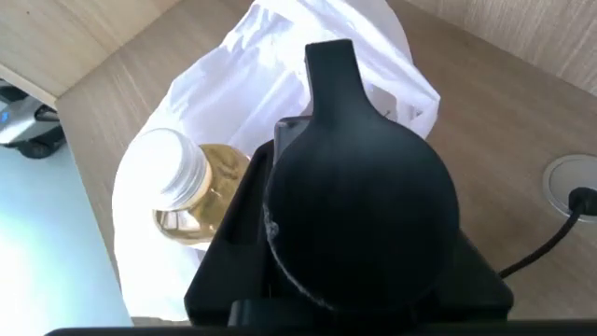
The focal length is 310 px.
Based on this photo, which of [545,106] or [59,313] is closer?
[545,106]

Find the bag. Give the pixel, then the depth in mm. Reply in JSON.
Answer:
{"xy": [280, 84], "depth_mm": 335}

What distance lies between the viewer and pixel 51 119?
4.468 feet

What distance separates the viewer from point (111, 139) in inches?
16.40

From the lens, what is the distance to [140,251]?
24.1cm

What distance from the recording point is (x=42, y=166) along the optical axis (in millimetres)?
1476

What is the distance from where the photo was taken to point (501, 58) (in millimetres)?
311

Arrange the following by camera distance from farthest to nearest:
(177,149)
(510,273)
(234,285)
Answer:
1. (510,273)
2. (177,149)
3. (234,285)

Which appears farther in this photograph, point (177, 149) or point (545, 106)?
point (545, 106)

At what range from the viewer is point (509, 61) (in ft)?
1.00

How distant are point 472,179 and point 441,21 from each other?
0.19 meters

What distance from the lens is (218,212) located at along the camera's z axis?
0.581ft

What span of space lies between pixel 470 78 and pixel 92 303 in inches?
53.85

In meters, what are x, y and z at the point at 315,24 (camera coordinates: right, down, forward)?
(0.016, -0.123, 0.263)

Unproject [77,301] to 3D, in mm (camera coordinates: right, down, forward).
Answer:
(-821, 506, 1129)

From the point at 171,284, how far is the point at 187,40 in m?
0.37

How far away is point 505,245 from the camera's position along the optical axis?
0.796 ft

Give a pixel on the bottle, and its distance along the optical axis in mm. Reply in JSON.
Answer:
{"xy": [187, 191], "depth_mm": 161}

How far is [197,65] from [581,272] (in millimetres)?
393
